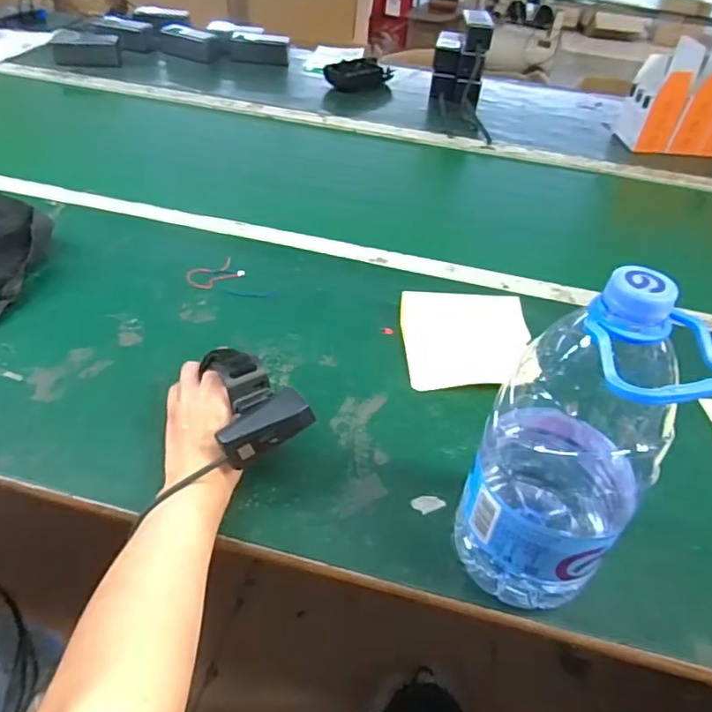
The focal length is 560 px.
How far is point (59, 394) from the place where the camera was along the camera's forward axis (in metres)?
0.53

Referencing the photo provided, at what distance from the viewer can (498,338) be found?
0.59 m

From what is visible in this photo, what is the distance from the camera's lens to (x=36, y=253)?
0.64 meters

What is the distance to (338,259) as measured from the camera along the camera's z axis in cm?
73.2

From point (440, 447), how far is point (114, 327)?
358 mm

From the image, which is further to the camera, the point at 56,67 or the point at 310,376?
the point at 56,67

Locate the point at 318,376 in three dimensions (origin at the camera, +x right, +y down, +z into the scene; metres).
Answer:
(-0.038, 0.020, 0.560)

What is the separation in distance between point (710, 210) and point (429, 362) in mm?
925

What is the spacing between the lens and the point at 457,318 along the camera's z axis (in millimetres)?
619

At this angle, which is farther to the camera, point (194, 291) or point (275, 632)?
point (275, 632)

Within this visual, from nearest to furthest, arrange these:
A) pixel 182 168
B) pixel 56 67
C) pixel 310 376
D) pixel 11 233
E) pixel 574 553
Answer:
pixel 574 553, pixel 310 376, pixel 11 233, pixel 56 67, pixel 182 168

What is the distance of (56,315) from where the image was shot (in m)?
0.59

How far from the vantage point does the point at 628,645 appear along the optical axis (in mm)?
401

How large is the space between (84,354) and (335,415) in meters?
0.26

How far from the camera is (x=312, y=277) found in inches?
26.89

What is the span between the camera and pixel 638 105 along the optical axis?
40.33 inches

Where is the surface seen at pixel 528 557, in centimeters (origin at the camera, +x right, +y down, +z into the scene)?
(10.9, 12.7, 36.1)

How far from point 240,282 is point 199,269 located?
0.05 meters

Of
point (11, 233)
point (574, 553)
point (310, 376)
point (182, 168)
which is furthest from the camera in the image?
point (182, 168)

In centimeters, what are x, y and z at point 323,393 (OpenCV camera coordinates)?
(-3.1, 3.6, 54.2)

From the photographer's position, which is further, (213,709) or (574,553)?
(213,709)

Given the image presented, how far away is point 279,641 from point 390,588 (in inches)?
32.05

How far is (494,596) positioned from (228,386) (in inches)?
9.81
